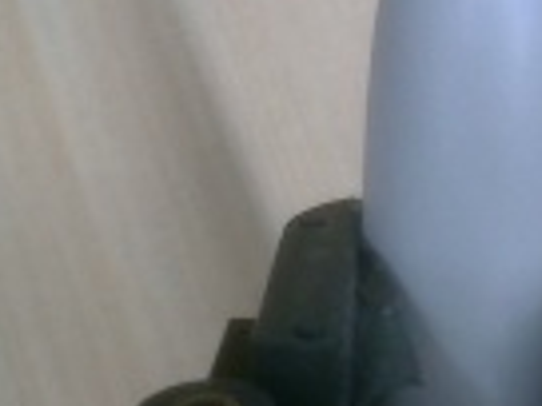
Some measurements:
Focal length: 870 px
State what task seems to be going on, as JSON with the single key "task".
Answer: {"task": "gripping or reaching for a smooth pale grey object"}
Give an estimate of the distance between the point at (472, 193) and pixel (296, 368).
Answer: 0.025 m
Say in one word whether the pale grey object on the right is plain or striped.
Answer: Plain
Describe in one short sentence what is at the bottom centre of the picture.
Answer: It is a dark, blocky part that looks like a gripper finger.
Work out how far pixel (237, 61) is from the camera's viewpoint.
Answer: 0.190 m
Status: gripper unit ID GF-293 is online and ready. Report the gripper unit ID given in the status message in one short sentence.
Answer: The gripper unit ID is GF-293.
